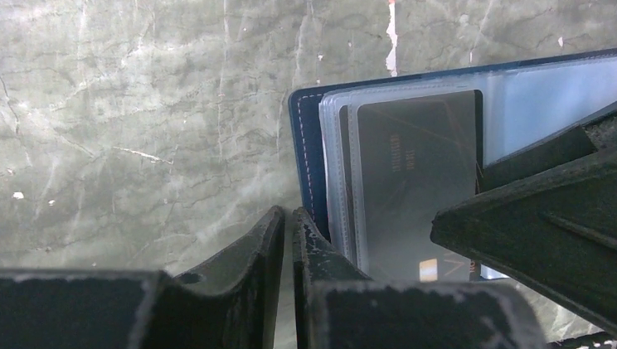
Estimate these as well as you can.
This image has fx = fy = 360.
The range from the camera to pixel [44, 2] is 11.9 cm.
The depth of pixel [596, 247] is 10.2 cm.
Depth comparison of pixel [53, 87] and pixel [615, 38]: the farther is pixel [615, 38].
